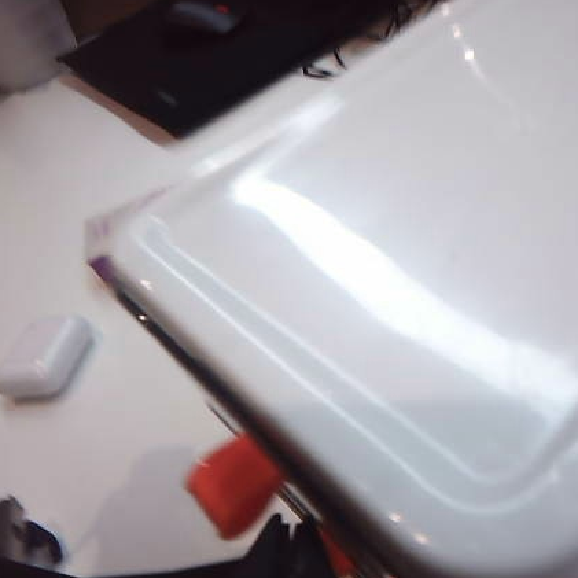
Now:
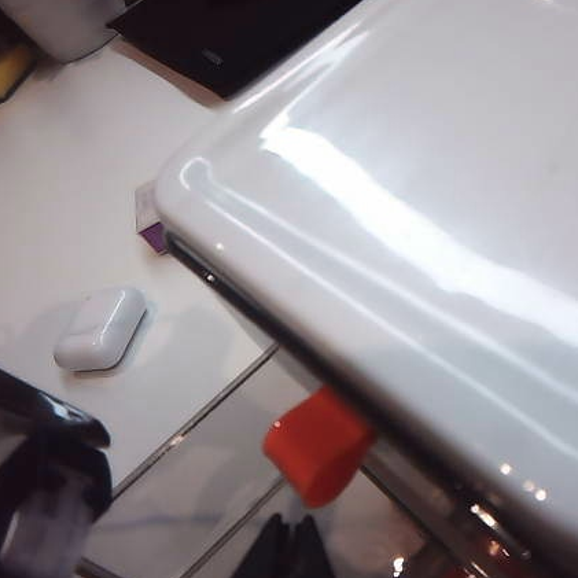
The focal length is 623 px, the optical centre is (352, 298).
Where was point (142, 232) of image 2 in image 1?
[91, 263]
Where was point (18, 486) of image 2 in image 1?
moved
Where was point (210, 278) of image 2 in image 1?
moved
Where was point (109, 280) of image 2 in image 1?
[52, 310]
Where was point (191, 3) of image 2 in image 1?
[145, 45]
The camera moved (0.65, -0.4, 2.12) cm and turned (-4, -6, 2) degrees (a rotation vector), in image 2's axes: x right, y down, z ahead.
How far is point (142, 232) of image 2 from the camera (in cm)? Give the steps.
In image 1: (91, 263)
Lens distortion: small
Corrected for the turn = (91, 263) rotated by (4, 6, -2) degrees = (162, 229)
Disparity in x = 162 - 142 = 20 px
Pixels from centre = 162 - 352 = -190 px
Depth = (focal length * move right - pixels from centre * move ahead) / disparity = (623 * 0.65 - (-190) * 2.12) / 20 = (404.95 - (-402.8)) / 20 = 807.75 / 20 = 40.4 cm
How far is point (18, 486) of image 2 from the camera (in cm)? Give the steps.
In image 1: it moved, so can't triangulate
Estimated depth ≈ 12.6 cm
